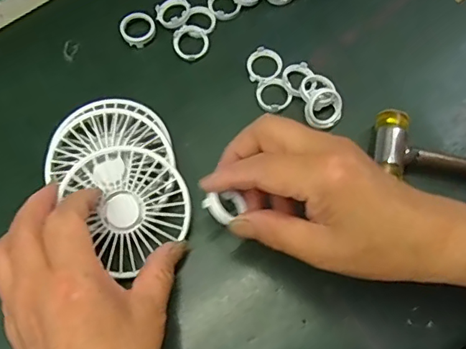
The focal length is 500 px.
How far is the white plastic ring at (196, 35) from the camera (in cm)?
40.4
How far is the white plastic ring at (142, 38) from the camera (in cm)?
40.7
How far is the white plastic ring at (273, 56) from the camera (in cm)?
39.8
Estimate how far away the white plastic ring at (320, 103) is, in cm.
37.9
